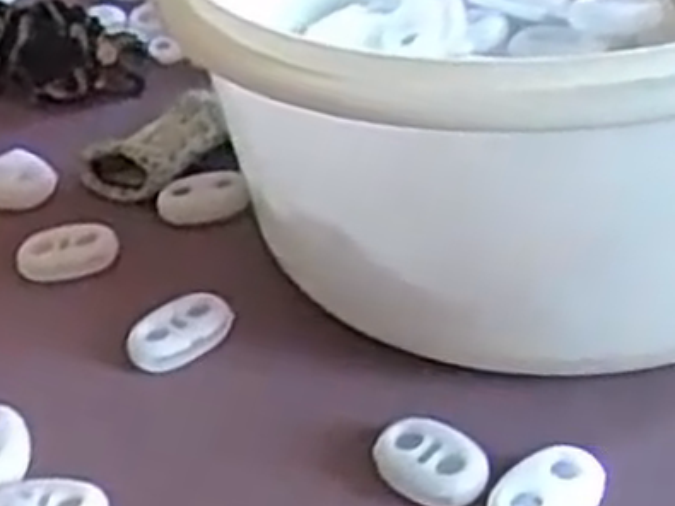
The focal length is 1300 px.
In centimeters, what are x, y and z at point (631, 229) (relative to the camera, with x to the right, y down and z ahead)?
(5.0, -0.4, 21.7)

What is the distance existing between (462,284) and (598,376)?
3.5 centimetres

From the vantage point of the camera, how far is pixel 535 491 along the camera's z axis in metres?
0.225

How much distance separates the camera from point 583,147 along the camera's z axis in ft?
0.660

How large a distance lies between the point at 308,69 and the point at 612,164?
0.172ft

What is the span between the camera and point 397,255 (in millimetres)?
236

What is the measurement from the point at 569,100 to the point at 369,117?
0.032m

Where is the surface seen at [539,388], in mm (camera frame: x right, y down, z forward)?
(39, 26, 250)

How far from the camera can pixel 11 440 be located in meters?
0.258

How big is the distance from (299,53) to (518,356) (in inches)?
2.86

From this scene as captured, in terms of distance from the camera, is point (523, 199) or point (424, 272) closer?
point (523, 199)

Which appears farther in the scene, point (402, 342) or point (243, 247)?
point (243, 247)

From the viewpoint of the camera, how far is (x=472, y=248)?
22.6cm

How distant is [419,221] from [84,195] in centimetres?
13.2

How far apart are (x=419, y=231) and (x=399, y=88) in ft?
0.105

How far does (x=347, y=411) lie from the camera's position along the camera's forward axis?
0.256m

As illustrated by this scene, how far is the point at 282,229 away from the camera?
26.0cm

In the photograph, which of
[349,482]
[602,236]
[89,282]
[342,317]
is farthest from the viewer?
[89,282]

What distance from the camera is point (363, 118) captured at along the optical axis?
0.209 m

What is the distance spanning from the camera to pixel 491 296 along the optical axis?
0.234m

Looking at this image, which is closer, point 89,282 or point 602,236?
point 602,236

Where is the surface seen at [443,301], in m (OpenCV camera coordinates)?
(0.020, 0.009, 0.241)

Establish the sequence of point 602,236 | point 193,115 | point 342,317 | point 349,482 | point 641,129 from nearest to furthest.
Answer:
1. point 641,129
2. point 602,236
3. point 349,482
4. point 342,317
5. point 193,115
